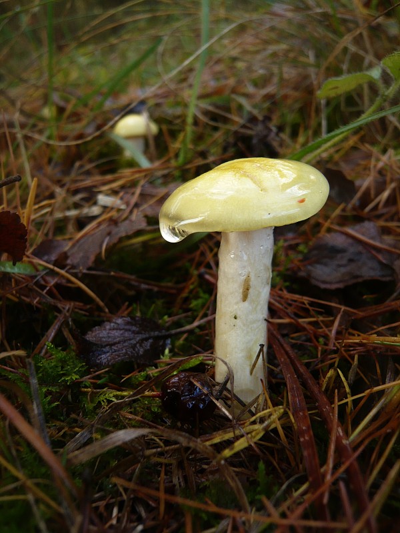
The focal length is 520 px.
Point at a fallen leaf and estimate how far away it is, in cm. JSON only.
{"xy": [87, 243], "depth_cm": 17.6}
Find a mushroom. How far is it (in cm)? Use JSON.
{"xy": [243, 247], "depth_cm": 13.3}
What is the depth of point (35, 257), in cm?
16.9
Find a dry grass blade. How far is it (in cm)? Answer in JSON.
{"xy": [301, 424], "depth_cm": 12.1}
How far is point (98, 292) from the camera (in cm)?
17.4
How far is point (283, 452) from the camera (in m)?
0.12
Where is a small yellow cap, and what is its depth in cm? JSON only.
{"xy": [135, 126], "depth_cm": 26.0}
